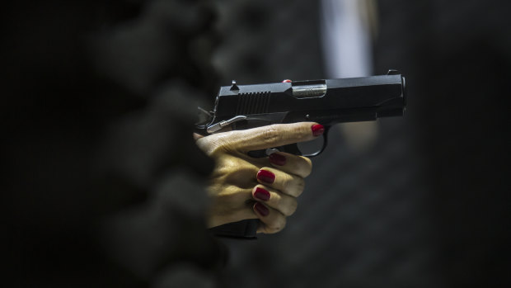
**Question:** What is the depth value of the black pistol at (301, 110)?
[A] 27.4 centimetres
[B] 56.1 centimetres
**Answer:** B

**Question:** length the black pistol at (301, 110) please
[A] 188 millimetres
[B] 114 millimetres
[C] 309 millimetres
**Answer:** A

